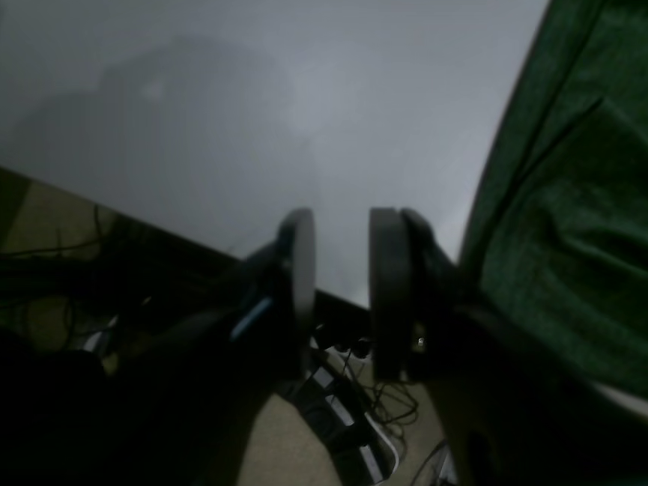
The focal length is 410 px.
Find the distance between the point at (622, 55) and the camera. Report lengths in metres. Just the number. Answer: 0.182
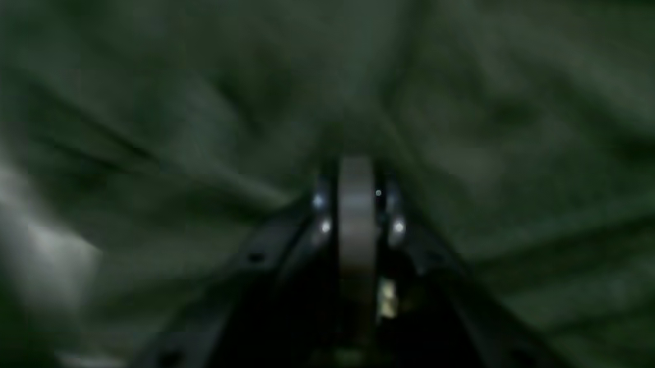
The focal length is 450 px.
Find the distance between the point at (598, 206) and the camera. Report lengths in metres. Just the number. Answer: 0.131
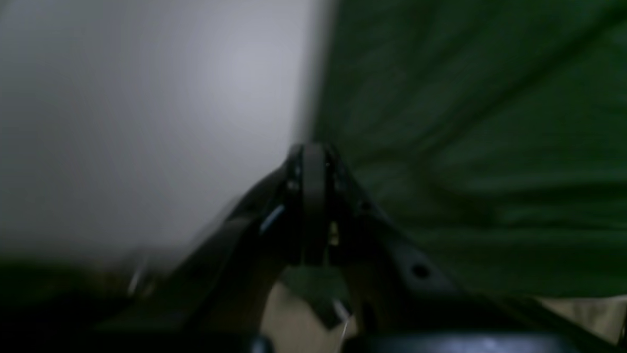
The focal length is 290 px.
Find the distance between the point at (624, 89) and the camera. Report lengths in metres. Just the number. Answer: 0.200
